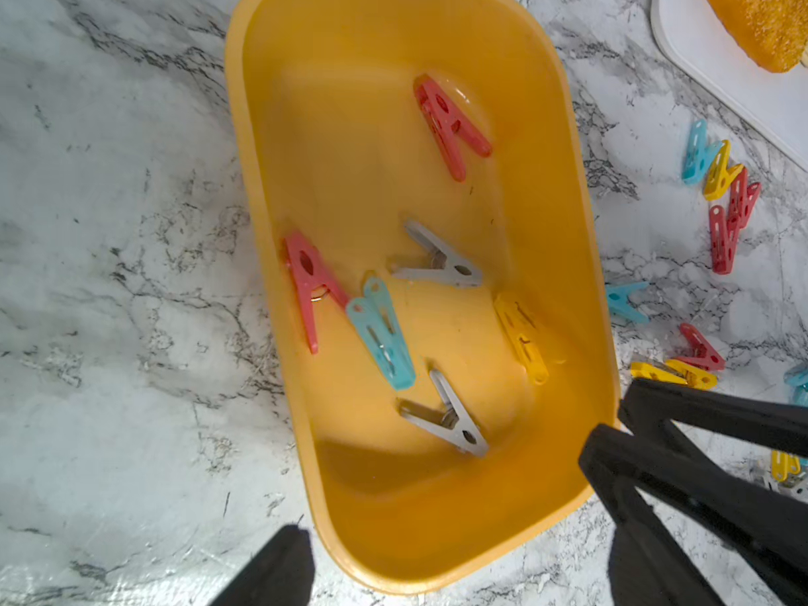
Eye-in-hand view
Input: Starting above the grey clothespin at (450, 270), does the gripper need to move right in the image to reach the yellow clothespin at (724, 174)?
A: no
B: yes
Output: B
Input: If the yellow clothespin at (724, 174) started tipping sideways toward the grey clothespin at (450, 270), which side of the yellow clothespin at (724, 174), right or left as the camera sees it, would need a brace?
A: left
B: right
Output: A
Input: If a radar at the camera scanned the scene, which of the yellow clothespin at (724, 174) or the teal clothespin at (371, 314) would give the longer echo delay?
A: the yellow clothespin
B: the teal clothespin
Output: A
